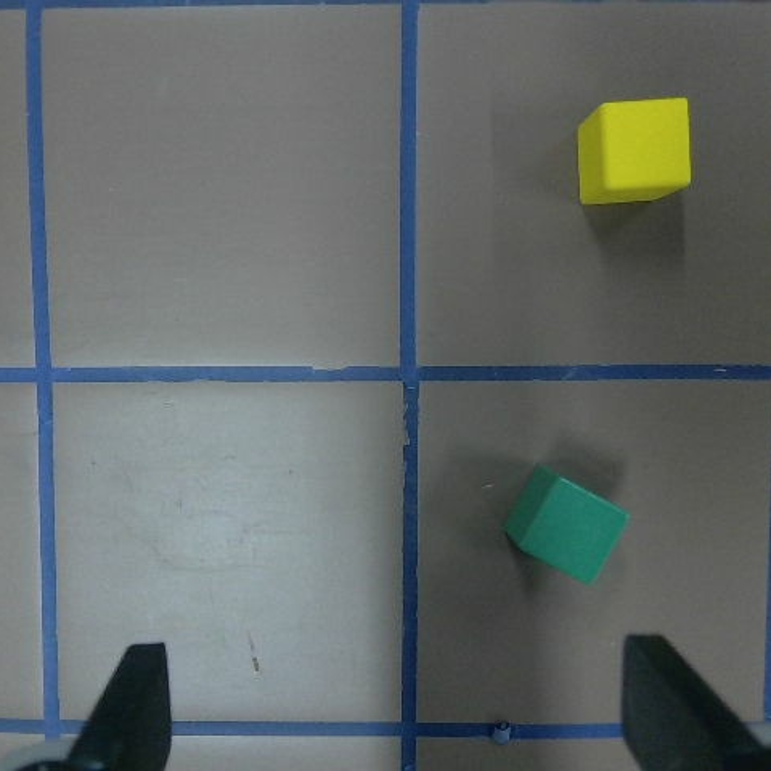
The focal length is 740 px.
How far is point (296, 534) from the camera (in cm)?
49.2
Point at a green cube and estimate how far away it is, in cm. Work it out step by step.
Pixel: (567, 522)
Opposite edges: (517, 499), (611, 552)
Size in the image = sqrt((611 - 517)^2 + (552 - 499)^2) = 108 px
Physical size: about 6.3 cm
Distance from the camera = focal length * physical size / size in the image = 740 * 6.3 / 108 = 43.2 cm
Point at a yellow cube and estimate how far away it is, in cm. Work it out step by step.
Pixel: (633, 150)
Opposite edges: (578, 154), (692, 148)
Size in the image = sqrt((692 - 578)^2 + (154 - 148)^2) = 114 px
Physical size: about 6.4 cm
Distance from the camera = focal length * physical size / size in the image = 740 * 6.4 / 114 = 41.5 cm
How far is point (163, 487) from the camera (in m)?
0.492
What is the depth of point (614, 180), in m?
0.424
